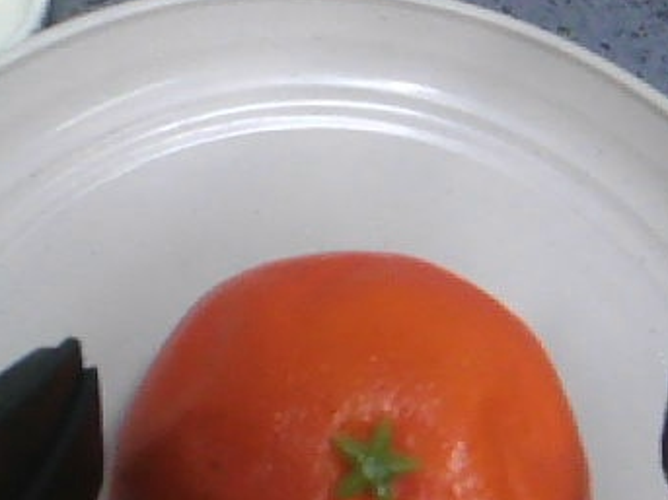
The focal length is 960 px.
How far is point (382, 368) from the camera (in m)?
0.125
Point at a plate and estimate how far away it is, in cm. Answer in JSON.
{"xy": [164, 144], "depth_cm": 19.0}
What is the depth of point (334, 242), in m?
0.194
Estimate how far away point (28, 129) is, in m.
0.181
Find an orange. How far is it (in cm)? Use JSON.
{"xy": [351, 485], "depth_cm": 11.7}
